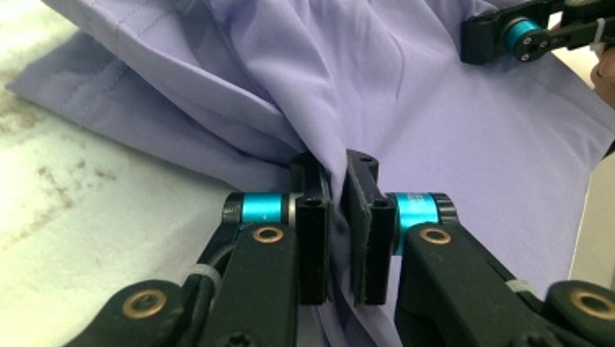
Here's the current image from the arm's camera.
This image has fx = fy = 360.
The spot at [240, 248] or the spot at [335, 334]: which one is farther away from the camera? The spot at [335, 334].
Work out how far the spot at [314, 69] is from the spot at [240, 248]. No need to be exact. Don't use digits. Fifty-six millimetres.
Find the distance between the spot at [82, 307] and the camera. No need to be exact. Don't use digits. Eighty millimetres.
